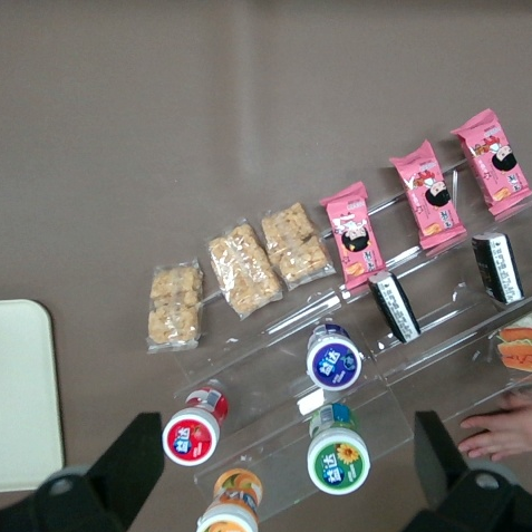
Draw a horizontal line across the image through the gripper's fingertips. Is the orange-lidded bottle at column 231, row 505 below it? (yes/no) yes
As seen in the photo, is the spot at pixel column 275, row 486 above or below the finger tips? below
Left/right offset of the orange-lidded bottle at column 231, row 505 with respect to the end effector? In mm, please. left: 72 mm
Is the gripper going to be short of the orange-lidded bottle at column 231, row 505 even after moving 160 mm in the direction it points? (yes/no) yes
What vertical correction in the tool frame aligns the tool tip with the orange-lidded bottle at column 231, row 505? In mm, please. down: 194 mm
